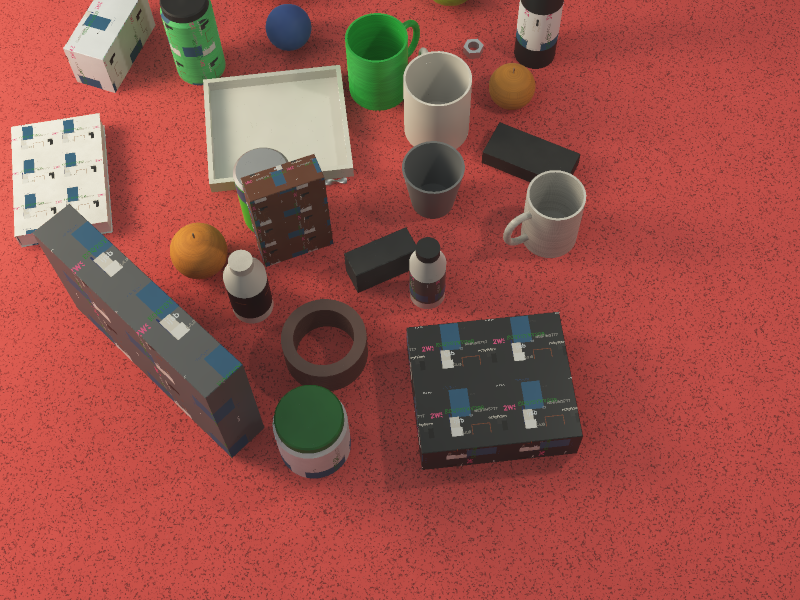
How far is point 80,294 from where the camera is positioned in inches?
53.77

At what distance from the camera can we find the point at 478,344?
1.379 metres

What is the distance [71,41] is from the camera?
1.585 metres

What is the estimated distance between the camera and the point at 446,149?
1.493 m

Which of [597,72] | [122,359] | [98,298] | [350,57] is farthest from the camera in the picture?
[597,72]

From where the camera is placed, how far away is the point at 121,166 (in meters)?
1.579

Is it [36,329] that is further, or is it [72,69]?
[72,69]

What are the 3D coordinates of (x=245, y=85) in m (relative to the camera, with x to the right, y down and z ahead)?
(-0.223, -0.310, 1.632)

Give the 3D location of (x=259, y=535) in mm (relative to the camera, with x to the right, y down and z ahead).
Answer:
(-166, 279, 1337)

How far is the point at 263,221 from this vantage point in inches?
55.29

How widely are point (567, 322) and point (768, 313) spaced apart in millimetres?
260

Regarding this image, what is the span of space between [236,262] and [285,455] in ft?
0.789

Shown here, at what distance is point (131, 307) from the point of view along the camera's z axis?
1.259 meters

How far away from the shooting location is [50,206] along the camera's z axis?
1516mm

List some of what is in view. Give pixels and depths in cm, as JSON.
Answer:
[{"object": "box", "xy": [108, 41], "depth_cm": 158.4}, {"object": "jar", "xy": [312, 431], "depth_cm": 129.1}]

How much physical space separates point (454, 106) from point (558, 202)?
0.188 m

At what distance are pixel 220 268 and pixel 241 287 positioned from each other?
99 millimetres

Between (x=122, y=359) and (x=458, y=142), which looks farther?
(x=458, y=142)
